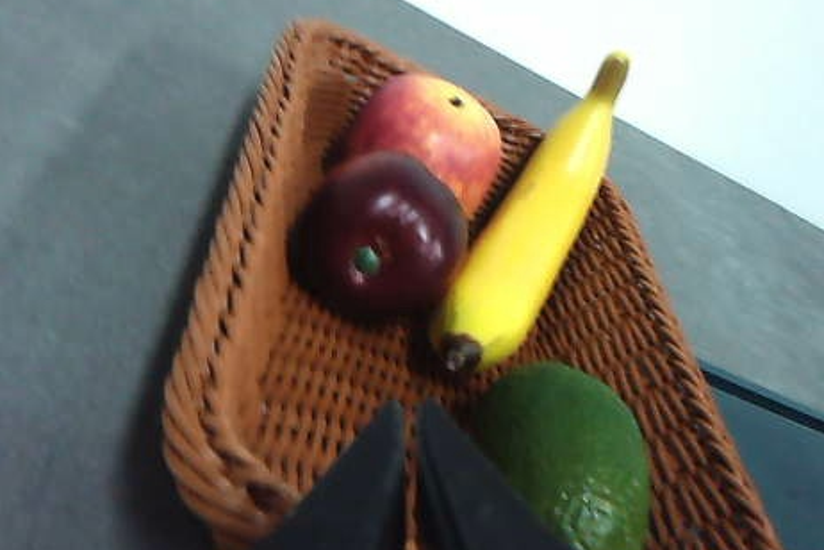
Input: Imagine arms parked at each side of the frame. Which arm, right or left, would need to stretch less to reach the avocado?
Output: right
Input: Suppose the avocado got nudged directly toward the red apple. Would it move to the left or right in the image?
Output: left
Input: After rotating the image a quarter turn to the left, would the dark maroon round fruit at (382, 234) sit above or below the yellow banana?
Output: below
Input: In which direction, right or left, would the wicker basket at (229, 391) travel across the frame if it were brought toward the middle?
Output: right
